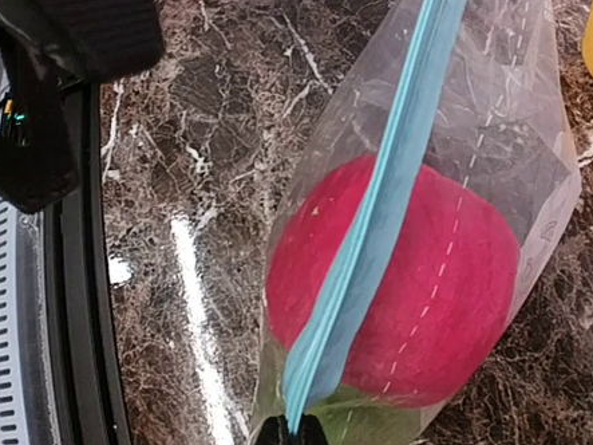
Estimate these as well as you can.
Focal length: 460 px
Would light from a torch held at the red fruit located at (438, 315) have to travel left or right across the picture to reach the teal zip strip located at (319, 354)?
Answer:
left
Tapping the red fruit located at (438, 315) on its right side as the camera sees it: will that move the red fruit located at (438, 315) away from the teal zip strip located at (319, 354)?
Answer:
no
